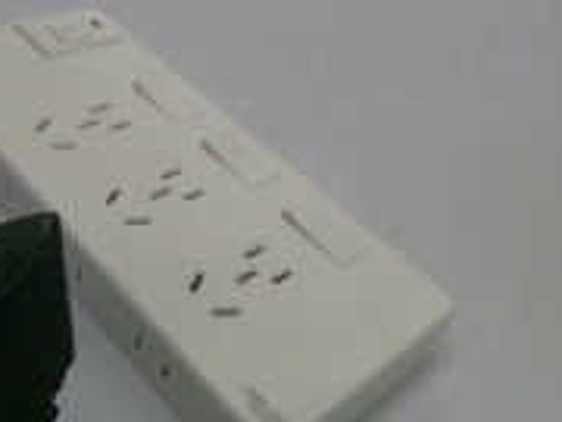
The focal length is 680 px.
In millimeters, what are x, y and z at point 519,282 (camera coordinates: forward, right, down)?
(270, 96, 29)

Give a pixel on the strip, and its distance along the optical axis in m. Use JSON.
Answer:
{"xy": [179, 236], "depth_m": 0.218}

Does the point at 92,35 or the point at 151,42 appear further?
the point at 151,42

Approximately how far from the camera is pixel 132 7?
0.369 meters

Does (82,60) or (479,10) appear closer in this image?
(82,60)

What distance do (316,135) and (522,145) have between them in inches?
4.44

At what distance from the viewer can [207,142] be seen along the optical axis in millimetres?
252

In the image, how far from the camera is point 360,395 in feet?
0.632

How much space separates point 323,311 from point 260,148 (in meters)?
0.078

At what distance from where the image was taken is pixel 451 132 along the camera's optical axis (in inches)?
13.46

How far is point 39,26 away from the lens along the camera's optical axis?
0.940 ft

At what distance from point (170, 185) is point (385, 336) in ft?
0.289

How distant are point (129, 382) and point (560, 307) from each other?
6.56 inches

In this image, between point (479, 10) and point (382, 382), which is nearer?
point (382, 382)

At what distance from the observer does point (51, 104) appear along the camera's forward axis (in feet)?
0.829

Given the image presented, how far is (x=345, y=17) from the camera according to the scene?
415mm

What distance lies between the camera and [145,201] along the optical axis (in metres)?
0.225

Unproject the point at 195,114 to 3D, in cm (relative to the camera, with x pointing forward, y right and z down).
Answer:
(26.5, -3.3, -3.8)
